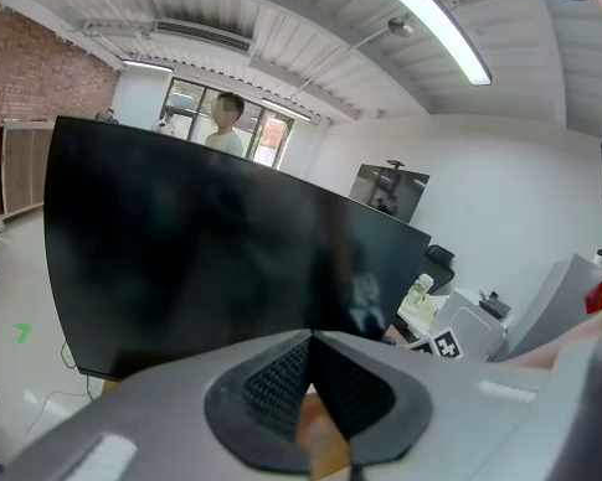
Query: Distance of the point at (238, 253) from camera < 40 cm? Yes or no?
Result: Yes
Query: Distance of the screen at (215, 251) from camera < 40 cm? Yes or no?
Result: Yes
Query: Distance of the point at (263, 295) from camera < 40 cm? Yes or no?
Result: Yes
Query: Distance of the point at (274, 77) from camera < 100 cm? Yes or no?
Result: No
